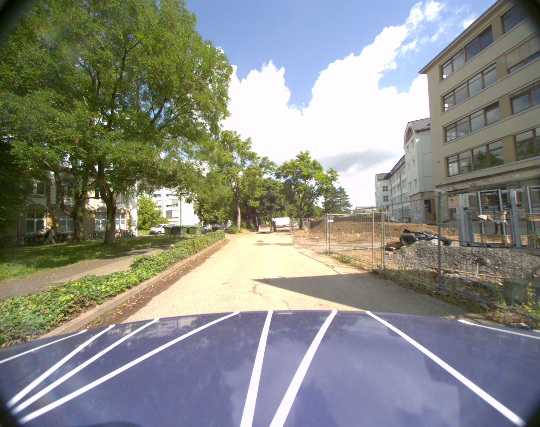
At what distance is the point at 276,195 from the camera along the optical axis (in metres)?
37.3

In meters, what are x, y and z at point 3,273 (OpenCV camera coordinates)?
(-8.50, 1.83, 6.03)

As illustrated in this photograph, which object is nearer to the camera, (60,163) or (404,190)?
(60,163)

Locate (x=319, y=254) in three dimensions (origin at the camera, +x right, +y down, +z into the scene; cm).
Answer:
(253, 205, 991)

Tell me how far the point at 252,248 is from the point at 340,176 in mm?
18759

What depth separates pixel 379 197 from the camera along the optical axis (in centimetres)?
7894

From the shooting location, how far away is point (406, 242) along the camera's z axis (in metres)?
8.60

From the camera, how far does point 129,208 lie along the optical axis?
994 inches

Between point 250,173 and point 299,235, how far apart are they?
33.5ft

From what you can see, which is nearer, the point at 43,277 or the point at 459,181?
the point at 43,277

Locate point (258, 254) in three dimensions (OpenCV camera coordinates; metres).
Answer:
(-0.67, 2.10, 10.37)

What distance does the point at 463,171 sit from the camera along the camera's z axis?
2450 cm

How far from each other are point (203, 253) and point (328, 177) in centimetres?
2106

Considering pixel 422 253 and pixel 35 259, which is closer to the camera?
pixel 422 253

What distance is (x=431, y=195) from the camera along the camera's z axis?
33735 millimetres

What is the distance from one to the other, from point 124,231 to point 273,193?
942 inches

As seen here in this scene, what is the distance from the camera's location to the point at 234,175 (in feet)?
76.2

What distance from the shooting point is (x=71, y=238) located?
1983cm

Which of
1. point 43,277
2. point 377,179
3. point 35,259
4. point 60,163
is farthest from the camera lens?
point 377,179

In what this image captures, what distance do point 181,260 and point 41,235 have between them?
2095 centimetres

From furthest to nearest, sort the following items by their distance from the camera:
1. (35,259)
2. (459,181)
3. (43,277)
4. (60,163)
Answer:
(459,181) > (35,259) > (43,277) > (60,163)

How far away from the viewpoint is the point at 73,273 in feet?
20.9

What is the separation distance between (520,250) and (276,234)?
68.1ft
